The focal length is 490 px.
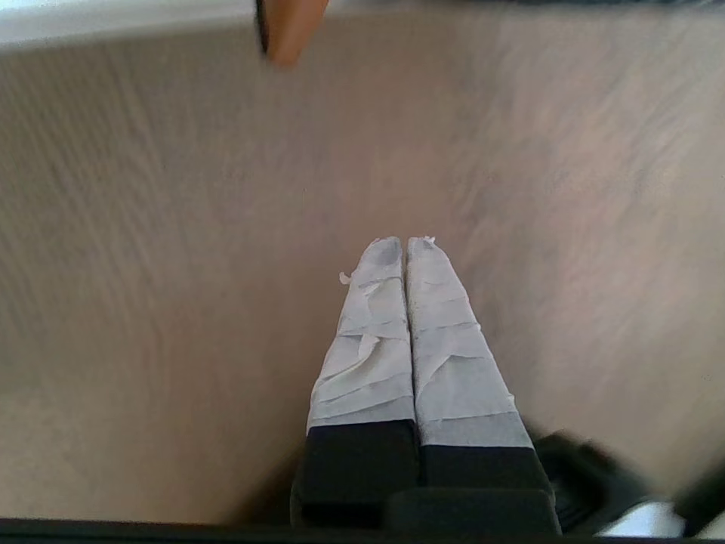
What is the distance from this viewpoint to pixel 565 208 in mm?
567

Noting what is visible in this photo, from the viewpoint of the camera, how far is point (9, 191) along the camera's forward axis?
0.300m

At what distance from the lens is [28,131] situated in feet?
0.964

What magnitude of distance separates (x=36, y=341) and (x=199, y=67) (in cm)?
22.3

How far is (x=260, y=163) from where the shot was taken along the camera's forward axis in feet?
1.244

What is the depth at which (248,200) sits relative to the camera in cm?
38.5

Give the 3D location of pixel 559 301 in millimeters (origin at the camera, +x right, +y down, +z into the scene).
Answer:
(254, 37, 637)

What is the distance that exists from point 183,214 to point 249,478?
287mm

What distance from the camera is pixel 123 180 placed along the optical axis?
0.332m

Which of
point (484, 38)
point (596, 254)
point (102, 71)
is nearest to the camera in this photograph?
point (102, 71)

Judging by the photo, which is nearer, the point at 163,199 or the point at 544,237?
the point at 163,199

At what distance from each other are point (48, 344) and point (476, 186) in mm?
394

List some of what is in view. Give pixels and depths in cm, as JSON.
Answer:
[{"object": "wood floor", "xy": [94, 264], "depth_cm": 34.2}]

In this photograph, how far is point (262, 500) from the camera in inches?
20.34

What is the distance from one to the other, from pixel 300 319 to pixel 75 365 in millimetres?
185

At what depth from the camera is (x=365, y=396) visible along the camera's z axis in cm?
8.4

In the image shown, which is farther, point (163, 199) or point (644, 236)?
point (644, 236)

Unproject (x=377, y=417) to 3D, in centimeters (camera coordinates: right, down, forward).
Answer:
(0.2, 2.4, 8.0)
